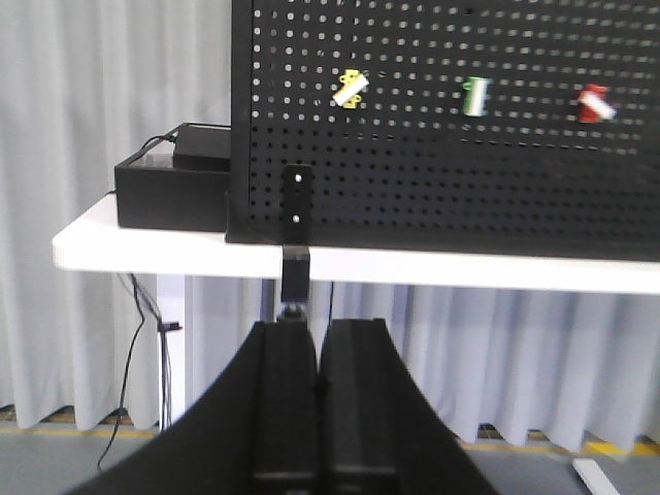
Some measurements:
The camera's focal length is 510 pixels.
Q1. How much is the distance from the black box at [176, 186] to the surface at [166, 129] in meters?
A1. 0.73

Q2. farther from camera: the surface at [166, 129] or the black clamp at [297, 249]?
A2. surface at [166, 129]

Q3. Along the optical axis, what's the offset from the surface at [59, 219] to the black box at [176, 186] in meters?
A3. -0.67

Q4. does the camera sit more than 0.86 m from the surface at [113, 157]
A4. Yes

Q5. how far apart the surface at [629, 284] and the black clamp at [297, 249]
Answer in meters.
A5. 0.38

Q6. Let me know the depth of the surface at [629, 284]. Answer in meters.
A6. 0.58

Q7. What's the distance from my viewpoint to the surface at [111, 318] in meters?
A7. 1.37

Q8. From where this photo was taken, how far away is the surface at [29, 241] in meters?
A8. 1.27

